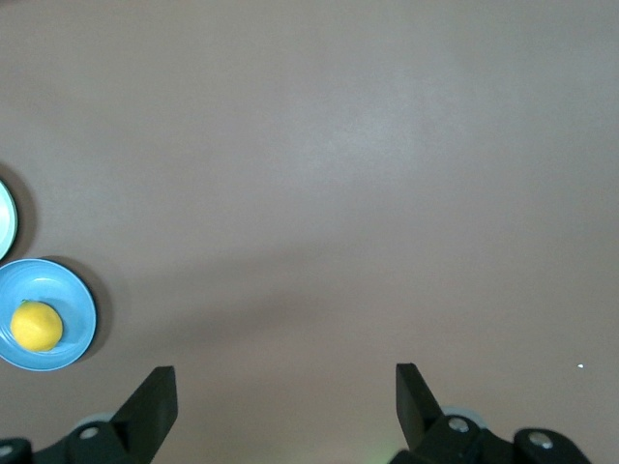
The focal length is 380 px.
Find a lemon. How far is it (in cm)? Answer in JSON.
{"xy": [35, 323], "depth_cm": 59.8}
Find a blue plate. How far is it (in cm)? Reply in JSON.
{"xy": [44, 280], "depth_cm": 63.6}
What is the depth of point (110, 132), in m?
0.615
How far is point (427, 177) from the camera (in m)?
0.620
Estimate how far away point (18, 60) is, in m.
0.603
